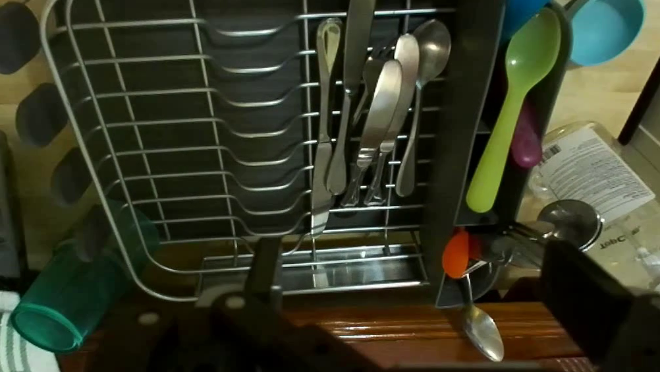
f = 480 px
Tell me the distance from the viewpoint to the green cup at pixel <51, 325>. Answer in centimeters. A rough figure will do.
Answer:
42 cm
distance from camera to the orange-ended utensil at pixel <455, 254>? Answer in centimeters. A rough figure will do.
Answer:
40 cm
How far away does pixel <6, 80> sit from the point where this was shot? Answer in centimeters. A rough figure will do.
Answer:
46 cm
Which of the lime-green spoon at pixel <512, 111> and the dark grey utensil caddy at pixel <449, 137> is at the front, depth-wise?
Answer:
the lime-green spoon
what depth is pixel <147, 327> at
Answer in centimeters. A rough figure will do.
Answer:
10 cm
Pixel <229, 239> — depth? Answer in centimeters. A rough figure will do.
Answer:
54 cm
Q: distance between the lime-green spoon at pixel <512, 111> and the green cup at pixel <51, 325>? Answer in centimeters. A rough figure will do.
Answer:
43 cm
